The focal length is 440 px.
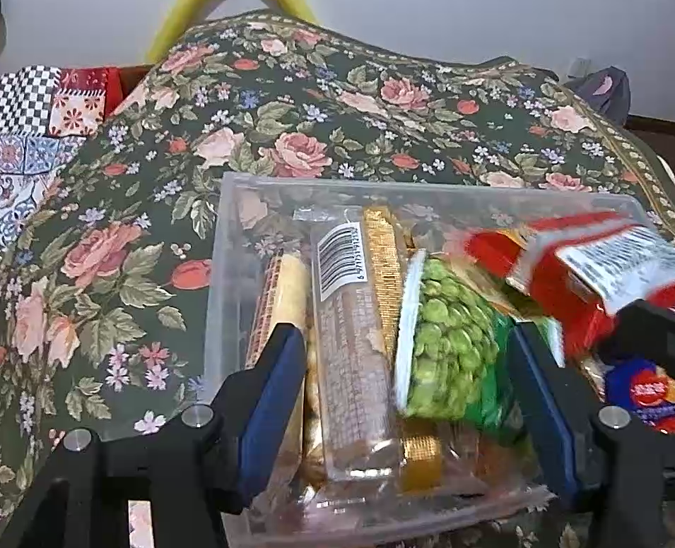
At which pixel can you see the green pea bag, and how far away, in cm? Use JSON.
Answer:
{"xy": [450, 352], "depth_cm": 11.5}

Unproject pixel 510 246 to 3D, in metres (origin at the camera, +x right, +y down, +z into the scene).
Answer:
(0.076, -0.011, 0.181)

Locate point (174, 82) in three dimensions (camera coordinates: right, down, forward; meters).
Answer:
(-0.178, -0.191, 0.401)

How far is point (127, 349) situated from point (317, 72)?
1.237 feet

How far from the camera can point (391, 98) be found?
471mm

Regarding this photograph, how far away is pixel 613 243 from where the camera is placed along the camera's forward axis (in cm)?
16.3

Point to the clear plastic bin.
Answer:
(238, 217)

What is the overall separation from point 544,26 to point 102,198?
153.3cm

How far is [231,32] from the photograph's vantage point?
0.46 meters

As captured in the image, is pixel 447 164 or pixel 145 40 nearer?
pixel 447 164

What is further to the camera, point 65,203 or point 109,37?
point 109,37

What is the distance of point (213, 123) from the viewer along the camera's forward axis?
36.1 centimetres

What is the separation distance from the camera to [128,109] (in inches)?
15.34

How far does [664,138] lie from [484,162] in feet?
6.45

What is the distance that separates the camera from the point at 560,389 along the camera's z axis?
8.3 centimetres

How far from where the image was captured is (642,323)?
0.360 ft

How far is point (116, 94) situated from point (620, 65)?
70.87 inches

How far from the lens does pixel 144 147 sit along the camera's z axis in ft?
1.17

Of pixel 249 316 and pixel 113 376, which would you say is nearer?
pixel 249 316
